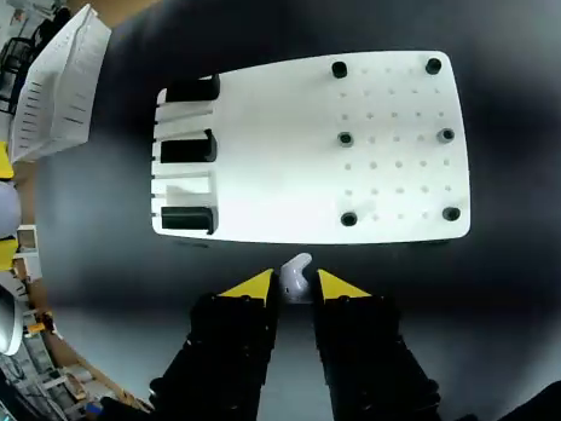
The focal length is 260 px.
How far back from the lens is pixel 102,251 in inches?
=> 12 inches or so.
How far into the scene is pixel 281,35, counting from the camera in inches?
=> It's about 8 inches away.
Which of these is closer to the viewer: pixel 110,330 or pixel 385,290?
=> Looks like pixel 385,290.
Pixel 269,7 is how far from the camera in inches?
=> It's about 8 inches away.
